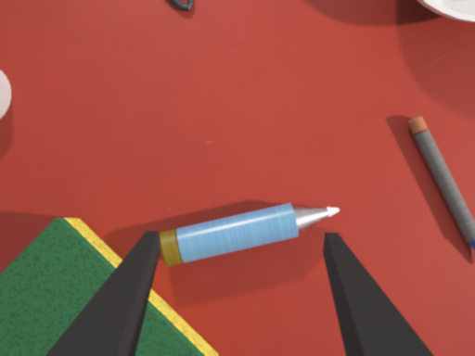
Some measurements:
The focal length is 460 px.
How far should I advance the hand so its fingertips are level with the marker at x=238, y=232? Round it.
About 0.06 meters.
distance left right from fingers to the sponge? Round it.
Left: 0.08 meters.
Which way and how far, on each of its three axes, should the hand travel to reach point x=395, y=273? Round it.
Right: 0.08 meters; down: 0.07 meters; forward: 0.07 meters.
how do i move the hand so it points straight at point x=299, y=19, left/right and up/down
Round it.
Right: 0.03 meters; up: 0.05 meters.
